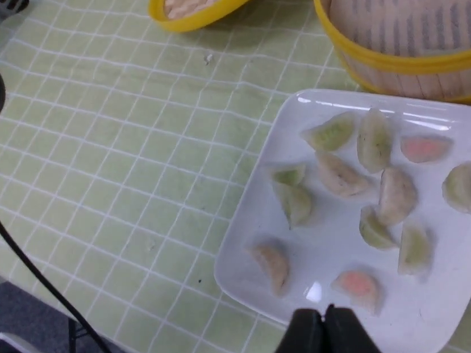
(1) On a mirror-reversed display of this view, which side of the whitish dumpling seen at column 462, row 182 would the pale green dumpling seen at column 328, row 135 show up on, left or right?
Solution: Right.
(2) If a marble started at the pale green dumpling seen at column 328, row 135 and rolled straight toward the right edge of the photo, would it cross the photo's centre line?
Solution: No.
